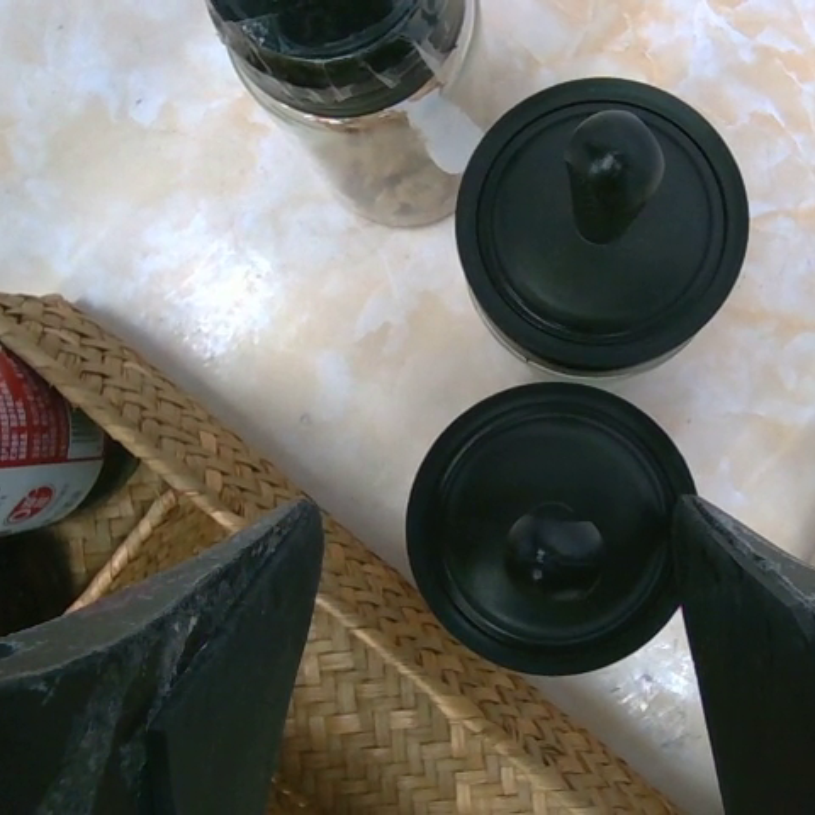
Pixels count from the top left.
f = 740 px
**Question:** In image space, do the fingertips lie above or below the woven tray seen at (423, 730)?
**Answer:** above

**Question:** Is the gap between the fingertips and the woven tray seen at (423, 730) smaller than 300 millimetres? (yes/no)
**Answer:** yes

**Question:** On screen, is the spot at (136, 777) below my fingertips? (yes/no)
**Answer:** yes

